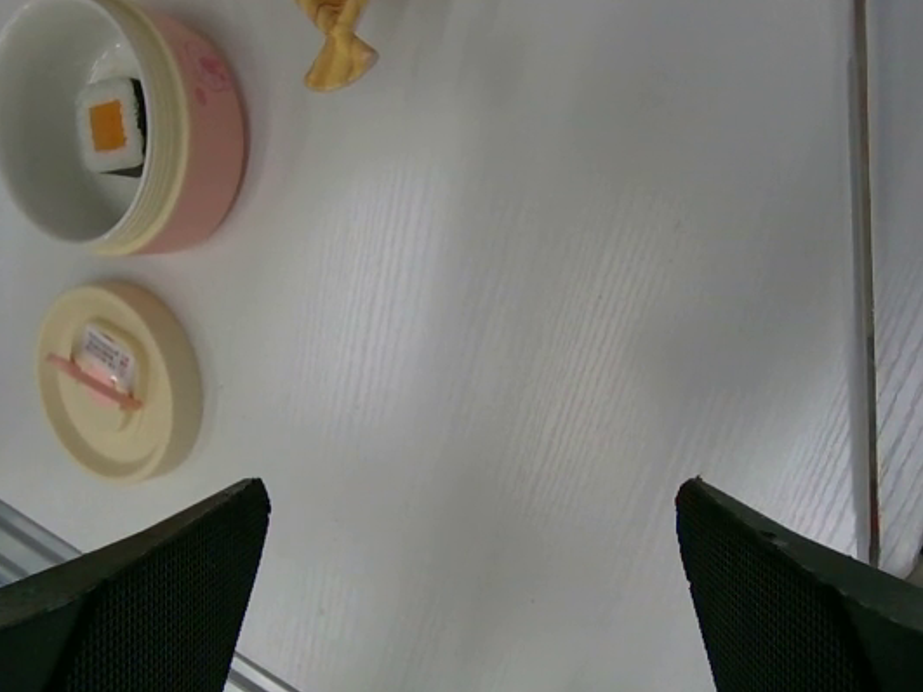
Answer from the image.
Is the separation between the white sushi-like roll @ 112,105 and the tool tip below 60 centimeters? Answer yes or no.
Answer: yes
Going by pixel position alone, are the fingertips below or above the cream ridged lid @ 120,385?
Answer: below
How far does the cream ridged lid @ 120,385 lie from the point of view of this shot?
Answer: 37.4 centimeters
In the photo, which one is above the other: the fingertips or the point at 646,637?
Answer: the fingertips
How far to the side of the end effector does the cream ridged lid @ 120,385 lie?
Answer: left: 19.7 centimeters
